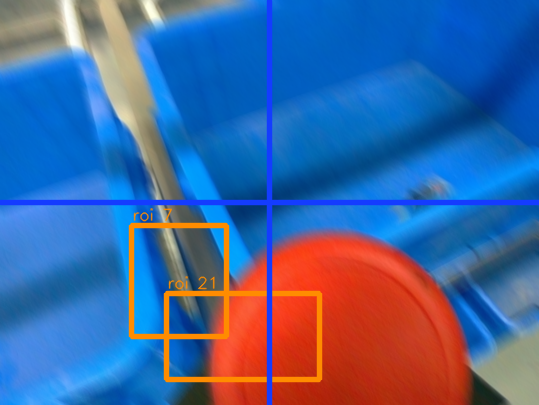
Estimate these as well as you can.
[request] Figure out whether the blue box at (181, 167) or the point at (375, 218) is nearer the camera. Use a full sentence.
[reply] Of the blue box at (181, 167) and the point at (375, 218), the one nearer the lens is the blue box at (181, 167).
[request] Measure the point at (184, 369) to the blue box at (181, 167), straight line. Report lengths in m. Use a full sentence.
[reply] The segment joining the point at (184, 369) and the blue box at (181, 167) has a length of 0.15 meters.
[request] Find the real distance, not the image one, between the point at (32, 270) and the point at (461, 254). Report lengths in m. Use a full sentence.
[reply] The point at (461, 254) lies at a distance from the point at (32, 270) of about 0.46 meters.
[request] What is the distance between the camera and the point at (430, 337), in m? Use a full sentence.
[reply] The distance from the camera to the point at (430, 337) is 0.07 meters.
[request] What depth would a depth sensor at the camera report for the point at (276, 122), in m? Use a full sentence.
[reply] The photo places the point at (276, 122) at a depth of 0.51 meters.
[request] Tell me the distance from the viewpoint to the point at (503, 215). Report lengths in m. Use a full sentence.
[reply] The z-distance from the camera to the point at (503, 215) is 0.32 meters.
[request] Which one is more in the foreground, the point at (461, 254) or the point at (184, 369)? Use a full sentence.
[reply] Of the point at (461, 254) and the point at (184, 369), the one in front from the camera's view is the point at (184, 369).
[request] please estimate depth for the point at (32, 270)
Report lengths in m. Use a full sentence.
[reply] The z-distance from the camera to the point at (32, 270) is 0.40 meters.
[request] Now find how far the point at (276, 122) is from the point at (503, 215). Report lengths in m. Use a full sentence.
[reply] In the real scene, the point at (503, 215) and the point at (276, 122) are separated by 0.31 meters, point to point.
